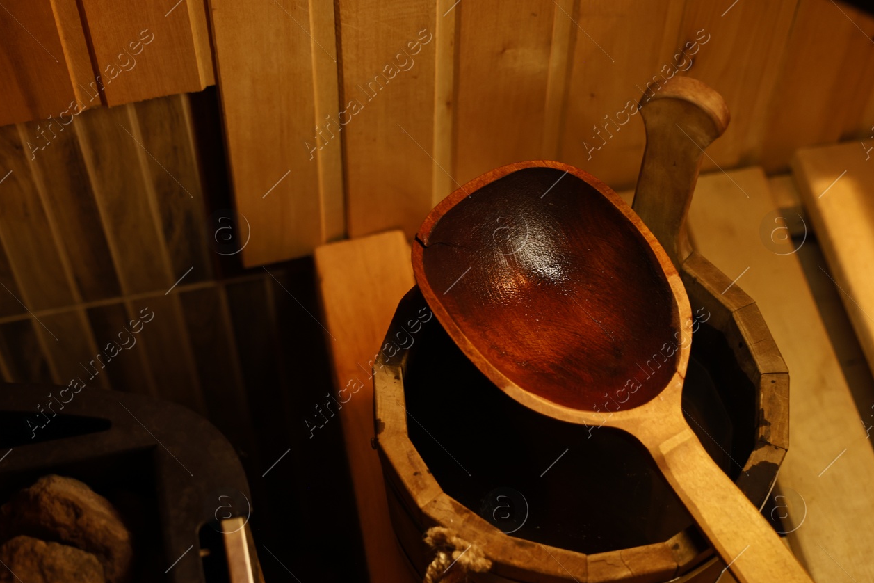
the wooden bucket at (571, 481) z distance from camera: 880 millimeters
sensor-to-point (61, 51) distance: 870 millimeters
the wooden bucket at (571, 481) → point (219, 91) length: 363 millimeters
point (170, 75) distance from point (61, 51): 76 millimeters
